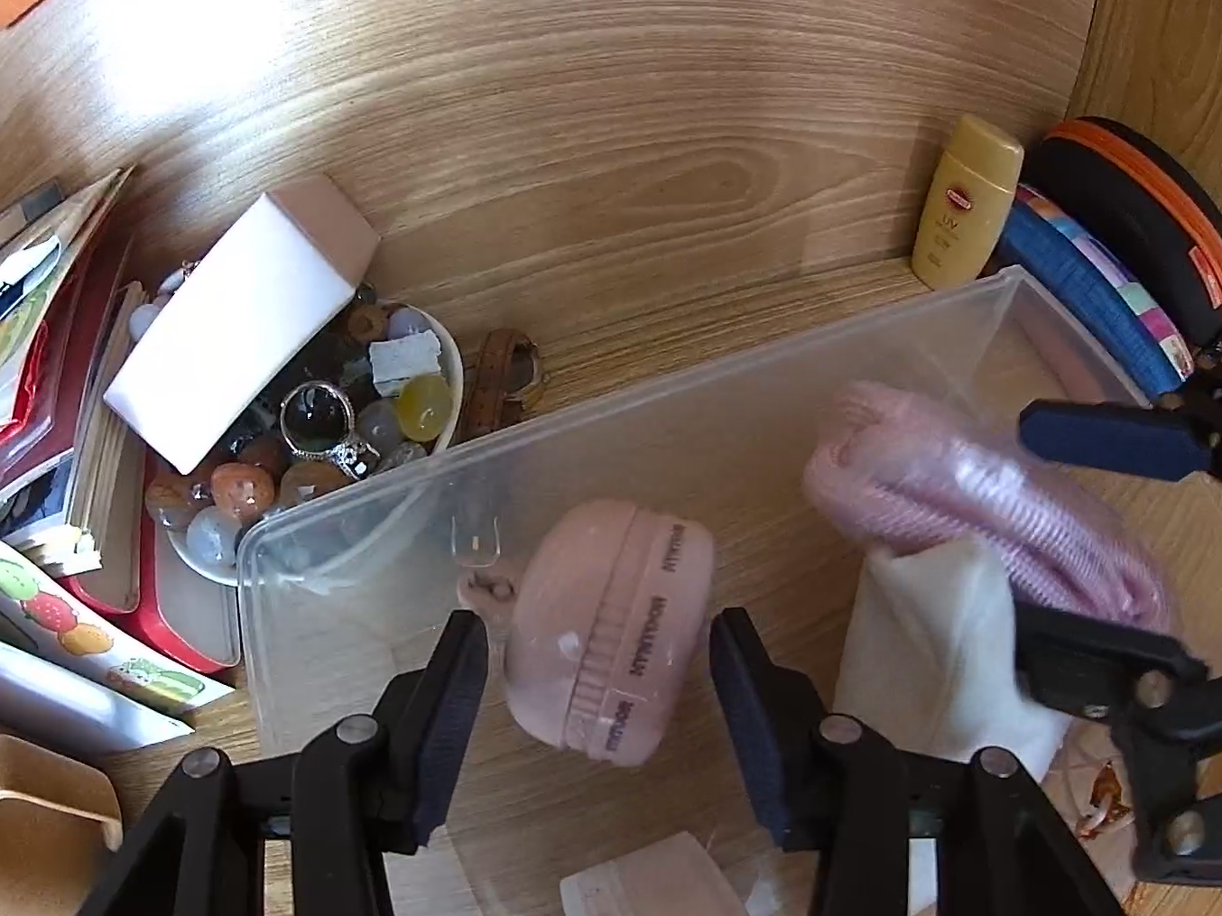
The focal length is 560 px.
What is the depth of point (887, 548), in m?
0.096
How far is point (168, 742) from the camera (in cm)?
14.1
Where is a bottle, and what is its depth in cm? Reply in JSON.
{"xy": [974, 182], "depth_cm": 19.7}
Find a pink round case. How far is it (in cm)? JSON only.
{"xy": [603, 615], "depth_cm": 10.0}
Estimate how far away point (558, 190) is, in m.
0.185
